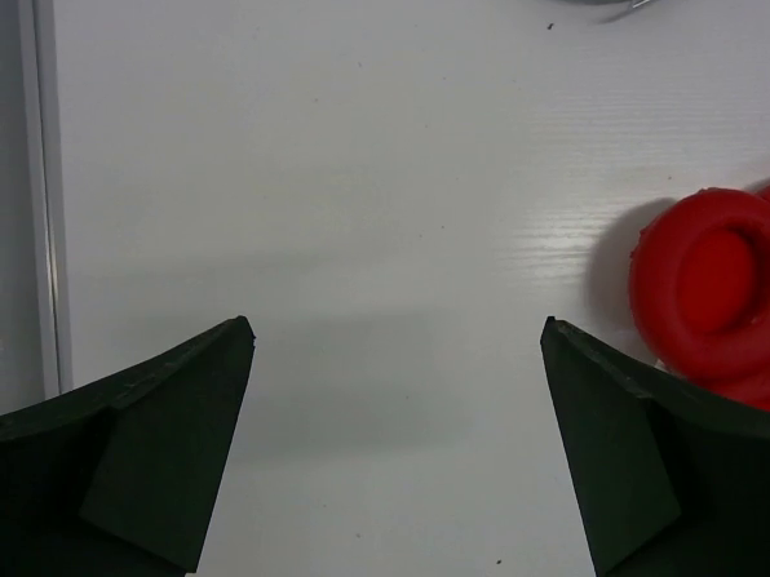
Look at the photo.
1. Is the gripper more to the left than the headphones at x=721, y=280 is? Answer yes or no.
Yes
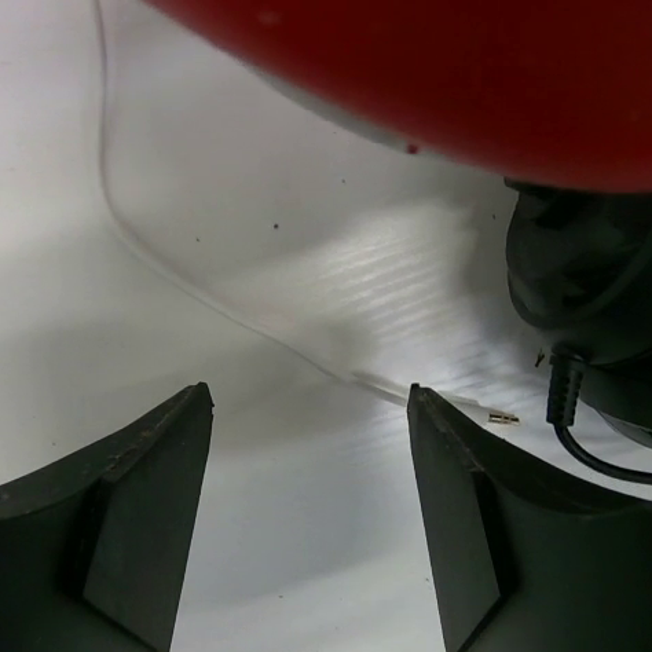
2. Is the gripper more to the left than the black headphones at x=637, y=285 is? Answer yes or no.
Yes
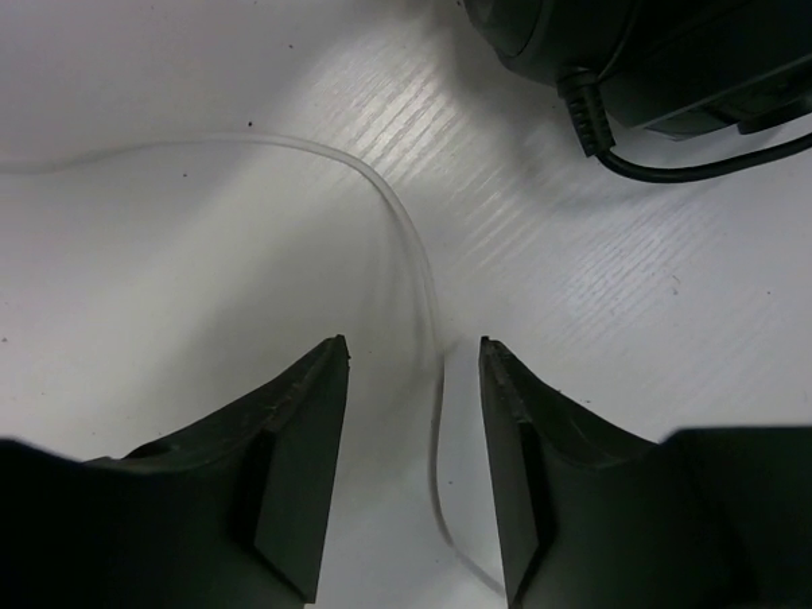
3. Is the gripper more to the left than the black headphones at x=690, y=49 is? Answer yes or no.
Yes
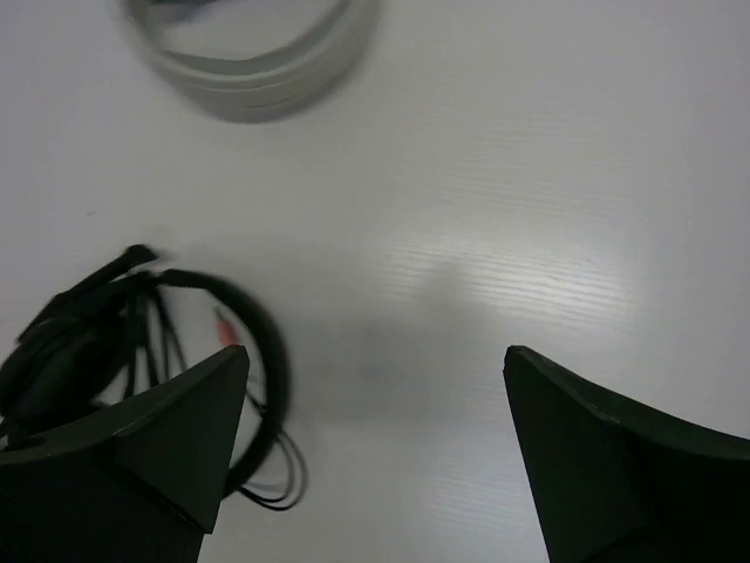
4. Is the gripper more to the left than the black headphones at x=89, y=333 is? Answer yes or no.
No
